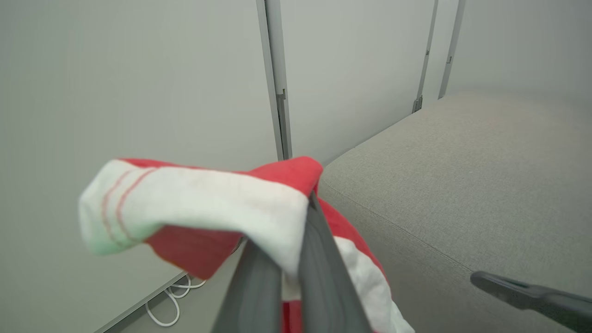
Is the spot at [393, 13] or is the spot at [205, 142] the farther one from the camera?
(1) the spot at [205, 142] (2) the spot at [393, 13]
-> (2)
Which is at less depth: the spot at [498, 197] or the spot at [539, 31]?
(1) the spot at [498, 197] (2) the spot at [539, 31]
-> (1)
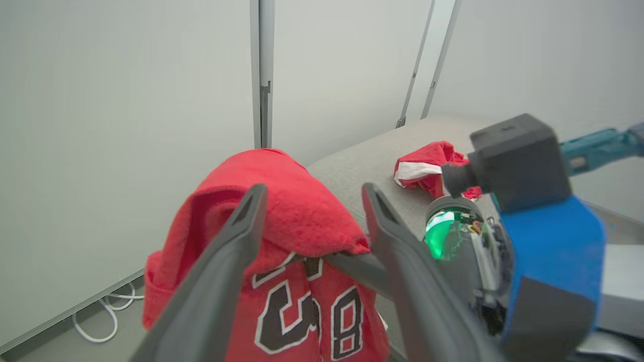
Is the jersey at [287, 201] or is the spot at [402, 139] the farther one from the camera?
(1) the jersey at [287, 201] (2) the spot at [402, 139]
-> (2)
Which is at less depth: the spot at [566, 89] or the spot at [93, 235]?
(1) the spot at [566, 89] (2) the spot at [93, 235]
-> (2)
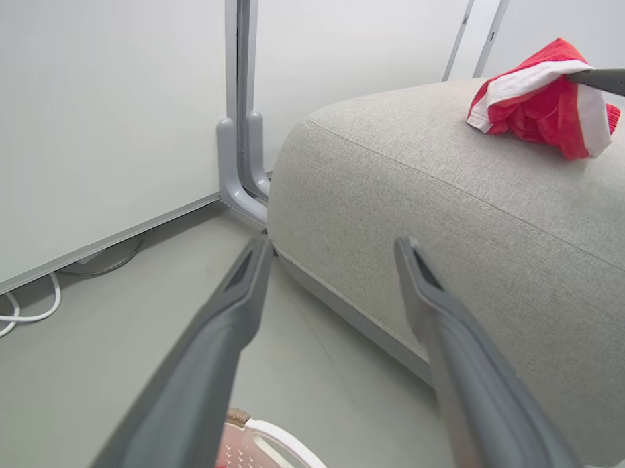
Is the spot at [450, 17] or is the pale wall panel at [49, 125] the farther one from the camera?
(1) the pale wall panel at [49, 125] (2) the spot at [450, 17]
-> (2)
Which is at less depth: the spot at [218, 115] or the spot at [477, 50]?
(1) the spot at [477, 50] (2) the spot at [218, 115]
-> (2)
